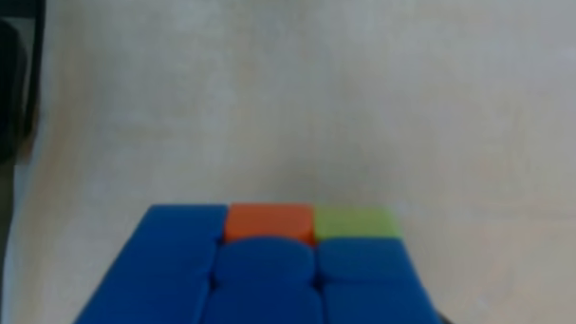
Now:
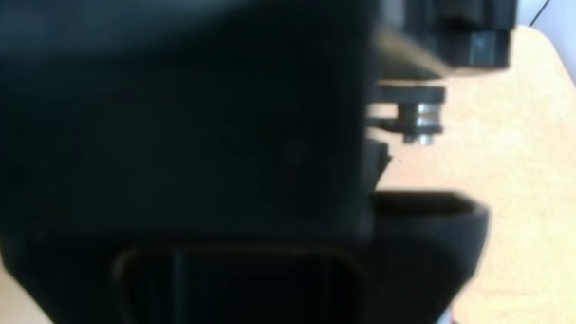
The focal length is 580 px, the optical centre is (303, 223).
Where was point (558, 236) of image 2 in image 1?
out of view
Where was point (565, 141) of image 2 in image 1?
out of view
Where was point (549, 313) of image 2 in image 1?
out of view
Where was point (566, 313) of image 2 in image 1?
out of view
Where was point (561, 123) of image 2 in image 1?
out of view
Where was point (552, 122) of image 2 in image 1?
out of view
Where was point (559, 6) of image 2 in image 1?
out of view
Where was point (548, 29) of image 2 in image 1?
out of view
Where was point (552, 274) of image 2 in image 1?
out of view
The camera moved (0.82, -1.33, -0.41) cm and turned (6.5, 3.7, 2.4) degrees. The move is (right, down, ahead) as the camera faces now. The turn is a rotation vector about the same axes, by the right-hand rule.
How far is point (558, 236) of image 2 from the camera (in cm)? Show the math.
Same point in image 1: out of view, so can't triangulate
Estimated depth ≈ 49.7 cm
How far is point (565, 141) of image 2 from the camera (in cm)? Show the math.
Same point in image 1: out of view, so can't triangulate
Estimated depth ≈ 56.3 cm
